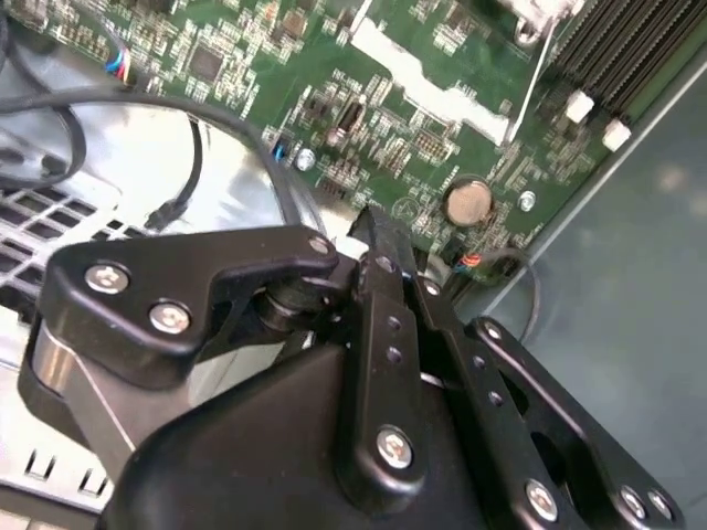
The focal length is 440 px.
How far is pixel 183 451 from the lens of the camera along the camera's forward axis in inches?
2.14

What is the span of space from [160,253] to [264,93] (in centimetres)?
11.5

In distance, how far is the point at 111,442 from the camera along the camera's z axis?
61 mm

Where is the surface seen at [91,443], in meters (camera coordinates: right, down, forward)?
(-0.039, 0.027, 0.065)

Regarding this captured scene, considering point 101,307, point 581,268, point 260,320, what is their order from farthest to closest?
point 581,268, point 260,320, point 101,307

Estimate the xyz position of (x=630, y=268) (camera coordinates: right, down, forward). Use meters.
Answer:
(0.100, 0.002, 0.156)

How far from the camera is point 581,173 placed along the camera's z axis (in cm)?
19.4

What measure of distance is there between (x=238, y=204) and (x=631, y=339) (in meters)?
0.175

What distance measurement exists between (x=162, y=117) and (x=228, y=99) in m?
0.036

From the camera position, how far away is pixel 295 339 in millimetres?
107

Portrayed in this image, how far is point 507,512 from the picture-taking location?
0.063 m

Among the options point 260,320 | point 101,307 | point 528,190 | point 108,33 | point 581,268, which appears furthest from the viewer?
point 528,190

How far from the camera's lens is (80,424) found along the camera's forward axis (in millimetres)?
67

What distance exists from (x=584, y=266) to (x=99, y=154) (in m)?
0.216

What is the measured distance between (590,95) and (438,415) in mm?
147

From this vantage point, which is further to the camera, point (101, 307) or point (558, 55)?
point (558, 55)

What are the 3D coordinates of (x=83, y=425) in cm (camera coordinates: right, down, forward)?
(-4.1, 2.5, 6.6)

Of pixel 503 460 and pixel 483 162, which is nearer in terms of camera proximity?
pixel 503 460

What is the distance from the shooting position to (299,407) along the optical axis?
6.9 centimetres

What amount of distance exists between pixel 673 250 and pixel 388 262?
100 millimetres

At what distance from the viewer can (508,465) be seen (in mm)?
69

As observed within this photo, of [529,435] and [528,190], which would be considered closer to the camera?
[529,435]

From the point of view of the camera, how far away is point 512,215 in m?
0.202
